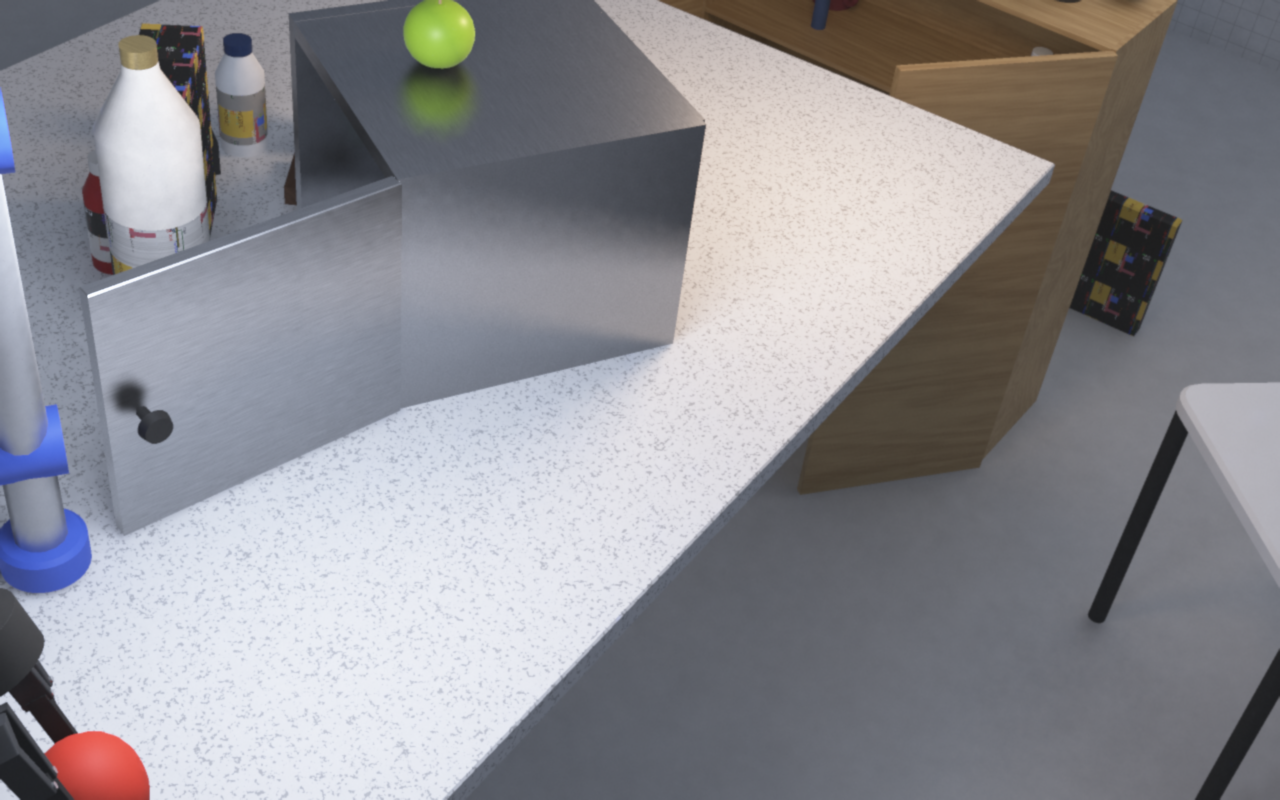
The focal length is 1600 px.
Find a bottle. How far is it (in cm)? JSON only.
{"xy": [241, 98], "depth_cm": 171.1}
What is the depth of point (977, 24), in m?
2.590
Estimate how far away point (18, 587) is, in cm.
126.1
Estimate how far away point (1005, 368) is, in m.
2.579
